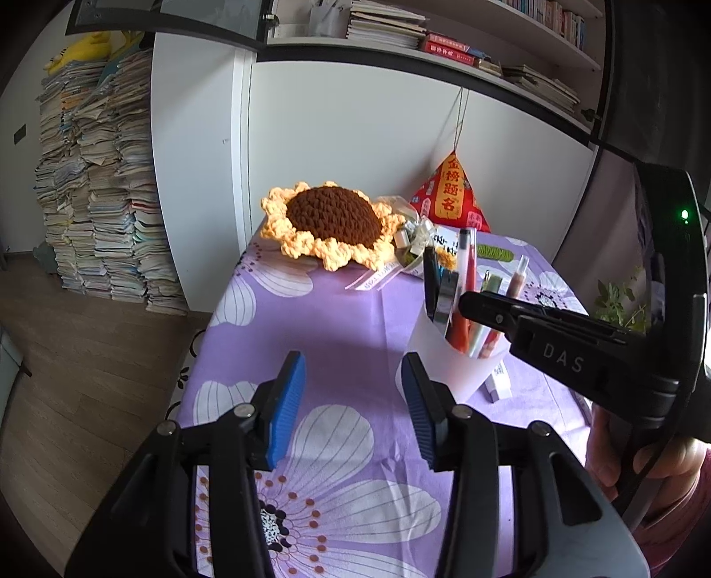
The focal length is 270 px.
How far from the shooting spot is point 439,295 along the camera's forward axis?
6.66 inches

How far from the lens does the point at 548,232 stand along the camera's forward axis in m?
0.762

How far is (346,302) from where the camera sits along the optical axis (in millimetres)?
313

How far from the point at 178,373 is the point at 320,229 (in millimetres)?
759

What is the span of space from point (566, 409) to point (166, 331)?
112.7cm

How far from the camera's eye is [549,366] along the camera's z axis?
77mm

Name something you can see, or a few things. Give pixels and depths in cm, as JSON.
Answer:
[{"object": "white pen cup", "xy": [449, 355], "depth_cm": 17.3}, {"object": "purple flowered tablecloth", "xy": [337, 320], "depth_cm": 29.0}]

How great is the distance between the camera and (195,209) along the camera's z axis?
589mm

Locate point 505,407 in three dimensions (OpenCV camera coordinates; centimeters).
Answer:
(14.7, 11.7, 22.5)

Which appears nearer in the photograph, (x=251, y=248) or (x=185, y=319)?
(x=251, y=248)

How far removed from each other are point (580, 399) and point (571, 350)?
273 millimetres

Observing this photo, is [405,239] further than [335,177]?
No

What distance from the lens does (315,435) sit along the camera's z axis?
0.622ft

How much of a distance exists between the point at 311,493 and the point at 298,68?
71.4 centimetres

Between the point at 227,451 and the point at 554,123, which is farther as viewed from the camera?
the point at 554,123

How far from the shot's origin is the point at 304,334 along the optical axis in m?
0.269

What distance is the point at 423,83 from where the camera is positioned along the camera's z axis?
19.17 inches

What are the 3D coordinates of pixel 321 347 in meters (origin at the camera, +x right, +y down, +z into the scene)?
(-0.034, 0.056, 0.259)
